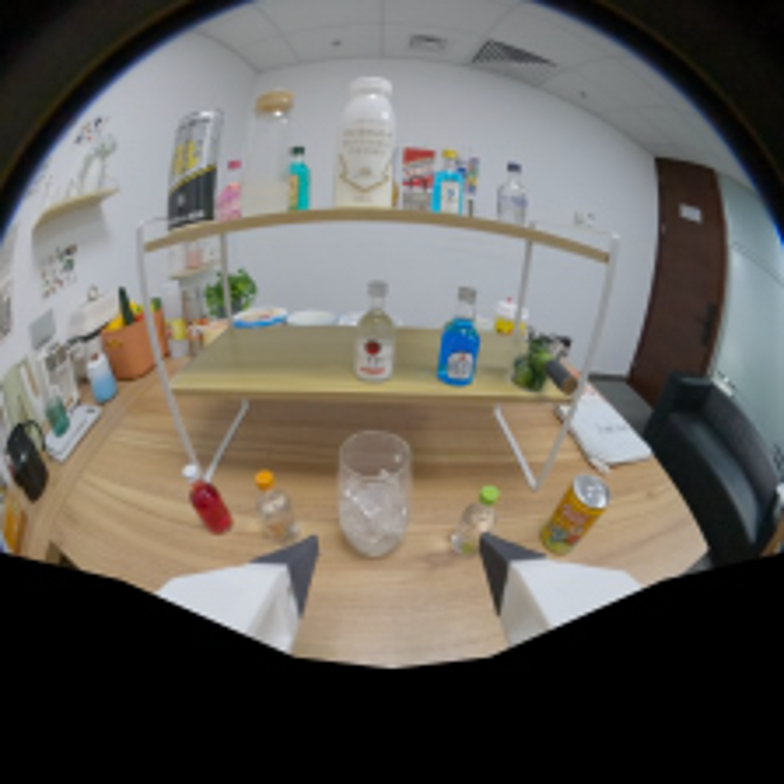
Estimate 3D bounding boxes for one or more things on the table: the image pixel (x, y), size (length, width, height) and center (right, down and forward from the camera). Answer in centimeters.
1. yellow beverage can: [582, 502], [5.1, 5.1, 9.5], [20.8, 14.9, 28.6] cm
2. red liquid bottle: [204, 498], [3.8, 2.5, 9.8], [-20.6, 12.6, 28.2] cm
3. green-capped clear bottle: [477, 516], [3.4, 2.1, 9.9], [8.4, 14.0, 28.6] cm
4. clear glass with ice: [372, 463], [6.8, 6.4, 13.4], [-1.7, 11.2, 28.9] cm

